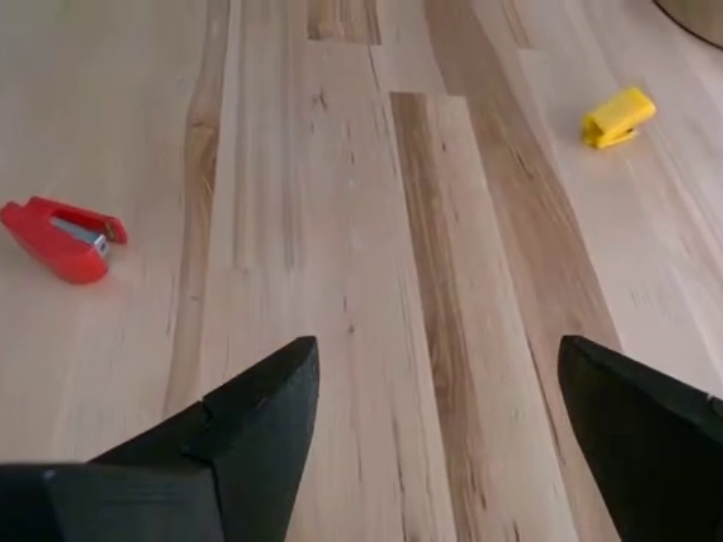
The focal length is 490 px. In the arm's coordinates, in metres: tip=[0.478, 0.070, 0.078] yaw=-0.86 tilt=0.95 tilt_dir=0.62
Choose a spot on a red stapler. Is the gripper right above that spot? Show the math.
Red stapler: pixel (61, 238)
Spot straight below the gripper: (403, 446)
Error right in the image ≈ -0.130 m
Error up in the image ≈ 0.063 m
Image right, in the arm's axes = (cos(yaw), sin(yaw)) = (cos(-0.86), sin(-0.86)) = (0.652, -0.758)
Image up, in the arm's axes = (-sin(yaw), cos(yaw)) = (0.758, 0.652)
Move = error right × image right + error up × image up = -0.130 × (0.652, -0.758) + 0.063 × (0.758, 0.652) = (-0.037, 0.140) m
Goal = tip + move = (0.478, 0.070) + (-0.037, 0.140) = (0.441, 0.210) m
Distance to move = √((-0.037)² + 0.140²) = 0.145 m
Lined up (within 0.02 m)? 0.145 ≥ 0.02, so no
